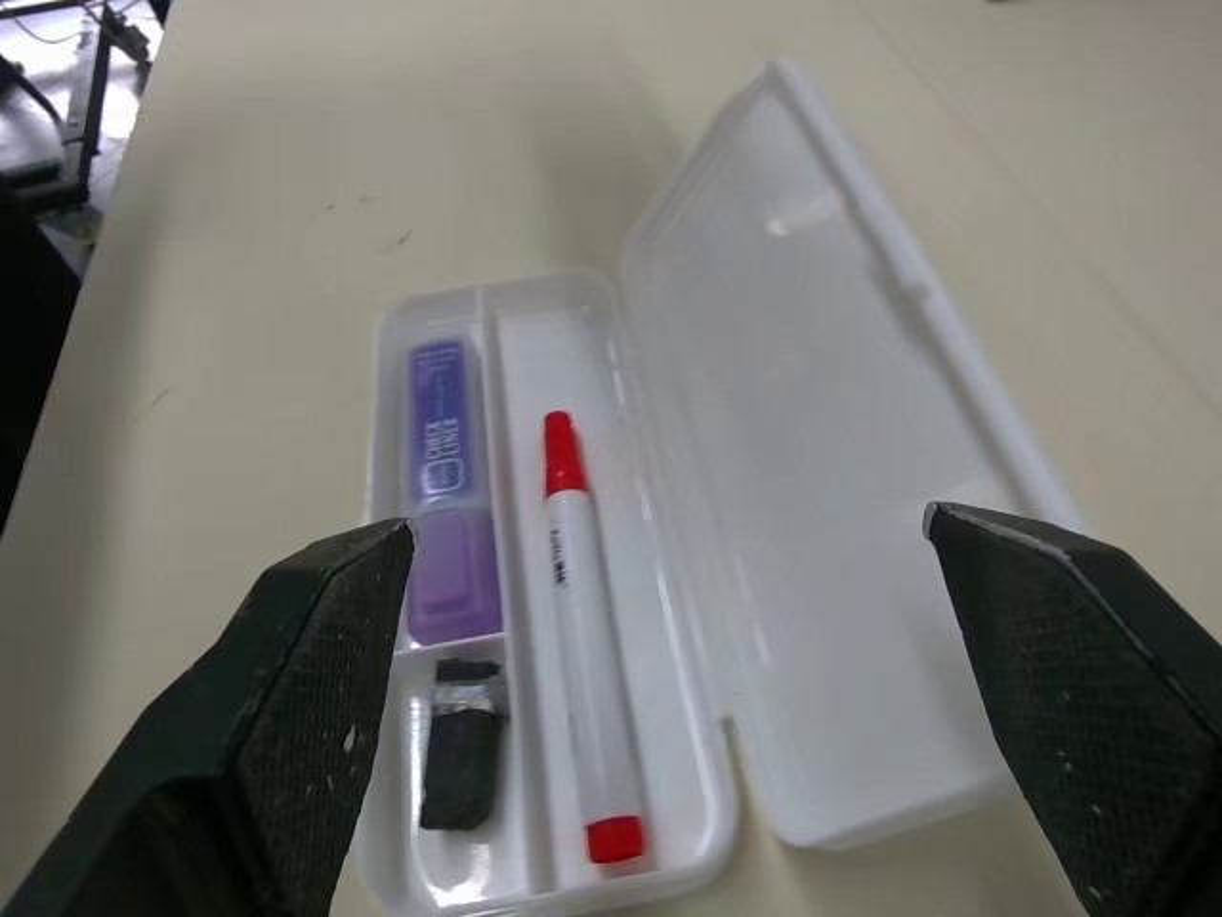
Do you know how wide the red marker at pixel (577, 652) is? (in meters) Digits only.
0.014
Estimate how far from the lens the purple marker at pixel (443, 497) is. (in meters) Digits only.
0.222
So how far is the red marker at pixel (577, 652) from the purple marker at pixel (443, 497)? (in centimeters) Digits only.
6.1
